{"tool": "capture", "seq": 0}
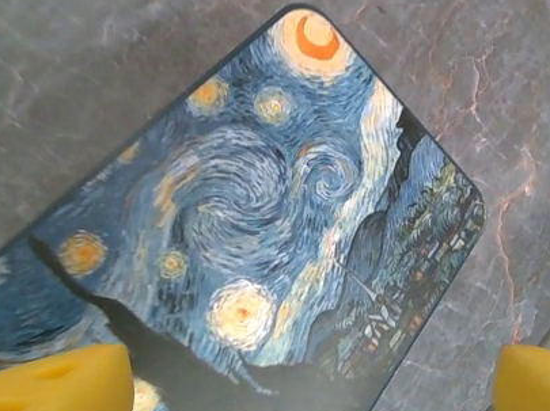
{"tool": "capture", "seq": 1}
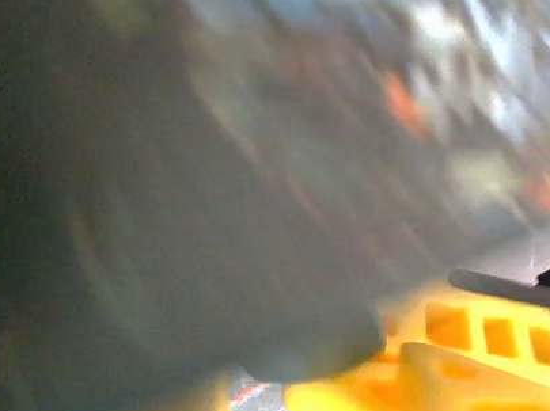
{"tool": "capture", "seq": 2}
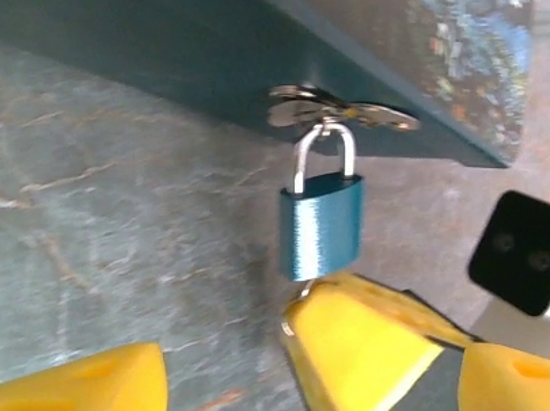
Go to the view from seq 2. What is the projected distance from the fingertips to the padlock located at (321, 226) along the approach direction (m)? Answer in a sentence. Along the gripper's pointing direction, the padlock located at (321, 226) lies ahead of the fingertips by 0.048 m.
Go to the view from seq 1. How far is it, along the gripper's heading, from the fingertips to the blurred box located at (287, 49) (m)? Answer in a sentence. Ignoring sideways offset, the blurred box located at (287, 49) is ahead of the fingertips along the tool axis by 0.073 m.
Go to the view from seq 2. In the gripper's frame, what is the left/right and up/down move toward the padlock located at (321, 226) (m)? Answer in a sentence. Aligning the claw with the padlock located at (321, 226) in the gripper frame takes 0.002 m to the right and 0.000 m up.
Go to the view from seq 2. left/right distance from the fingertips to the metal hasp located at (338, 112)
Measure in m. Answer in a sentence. The left-right offset of the metal hasp located at (338, 112) with respect to the end effector is 0.006 m to the right.
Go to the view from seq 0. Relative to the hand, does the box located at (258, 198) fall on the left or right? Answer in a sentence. Measured against the claw, the box located at (258, 198) lies left.
